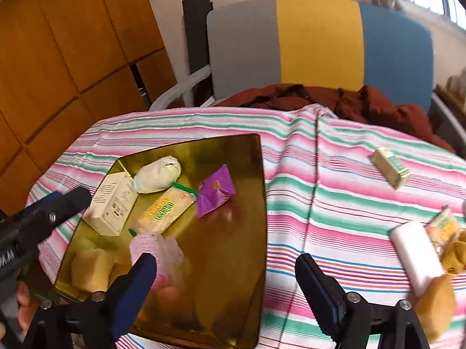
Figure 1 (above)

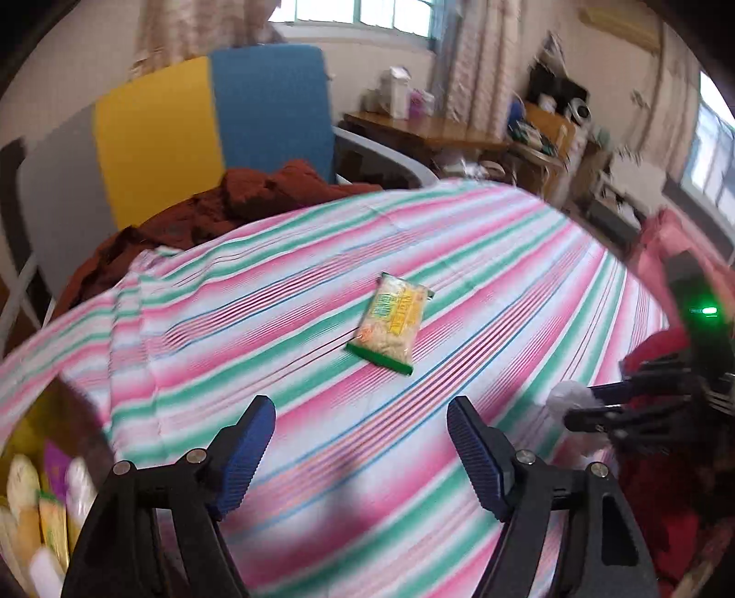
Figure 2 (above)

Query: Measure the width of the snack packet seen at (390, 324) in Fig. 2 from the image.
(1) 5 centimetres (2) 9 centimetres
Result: 1
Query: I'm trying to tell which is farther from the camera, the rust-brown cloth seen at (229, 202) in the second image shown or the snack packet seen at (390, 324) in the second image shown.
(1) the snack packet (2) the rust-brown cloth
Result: 2
